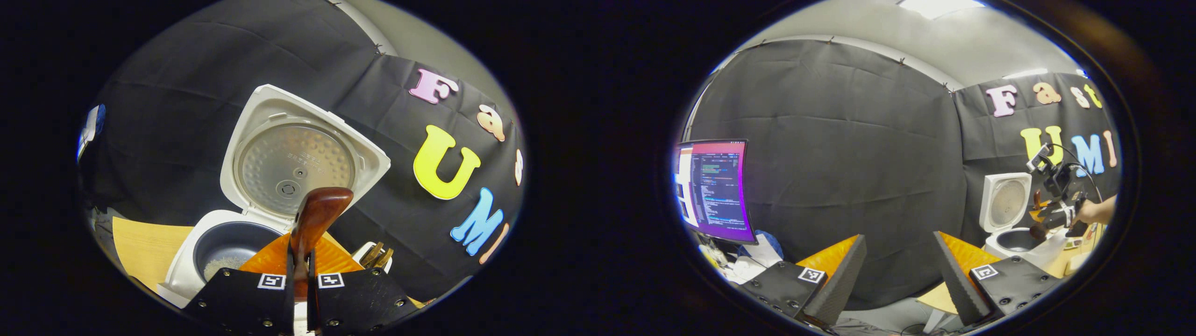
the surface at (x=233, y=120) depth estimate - 56.9 cm.
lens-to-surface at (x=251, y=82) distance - 49.8 cm.
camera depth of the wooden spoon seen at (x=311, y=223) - 8.4 cm.
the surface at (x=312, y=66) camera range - 57.6 cm.
